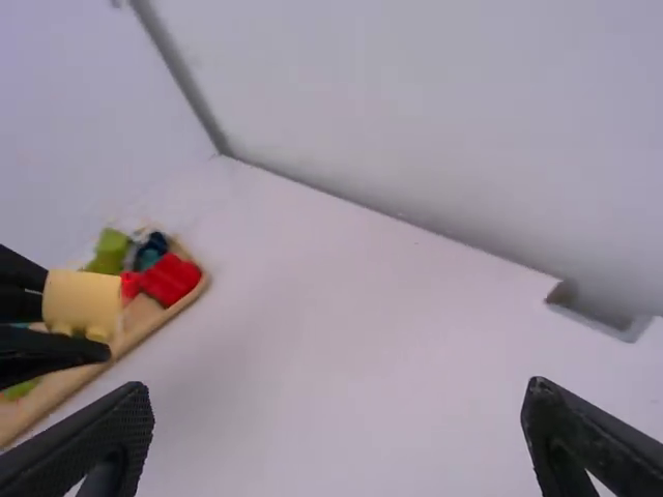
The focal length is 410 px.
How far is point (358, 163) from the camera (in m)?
0.512
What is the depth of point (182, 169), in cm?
82.5
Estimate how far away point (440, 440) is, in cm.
27.3
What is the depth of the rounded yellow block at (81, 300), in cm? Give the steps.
Actual span ≈ 2.9 cm
Edge pixels: (78, 328), (85, 273)
Span in pixels = √((85 - 78)² + (328 - 273)²) = 55 px
Depth = focal length · actual span / span in pixels = 410 · 2.9 / 55 = 21.6 cm
